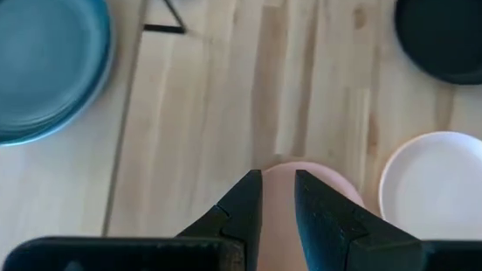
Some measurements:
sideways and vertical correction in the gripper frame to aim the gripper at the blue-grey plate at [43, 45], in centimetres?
The in-plane displacement from the gripper axis to the blue-grey plate at [43, 45] amounts to 21.9 centimetres to the left and 4.3 centimetres up.

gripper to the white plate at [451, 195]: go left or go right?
Easy: right.

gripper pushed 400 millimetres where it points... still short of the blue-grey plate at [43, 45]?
no

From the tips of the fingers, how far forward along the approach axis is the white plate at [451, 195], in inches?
Still 9.8 inches.

